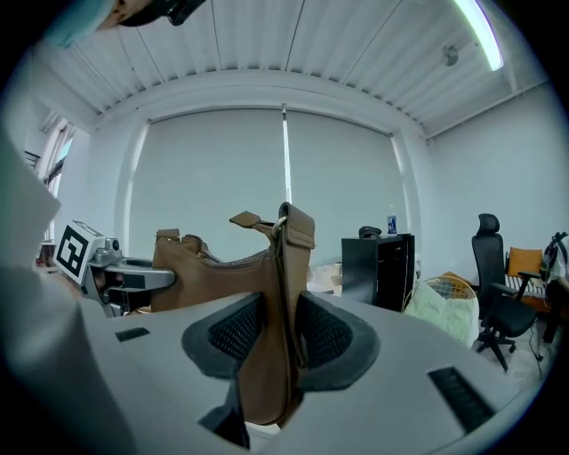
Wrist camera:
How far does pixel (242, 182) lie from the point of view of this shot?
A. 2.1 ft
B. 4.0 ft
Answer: B
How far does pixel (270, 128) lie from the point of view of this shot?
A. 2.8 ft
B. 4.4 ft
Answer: B
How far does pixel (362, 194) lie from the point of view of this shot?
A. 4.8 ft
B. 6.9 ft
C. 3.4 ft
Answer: A
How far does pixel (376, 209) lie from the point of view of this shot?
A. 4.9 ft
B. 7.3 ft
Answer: A
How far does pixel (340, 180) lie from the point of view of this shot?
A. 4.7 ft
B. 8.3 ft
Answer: A
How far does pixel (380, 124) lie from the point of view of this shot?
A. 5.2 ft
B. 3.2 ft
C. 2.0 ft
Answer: A
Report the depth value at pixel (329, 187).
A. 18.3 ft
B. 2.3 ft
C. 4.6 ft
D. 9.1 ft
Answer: C
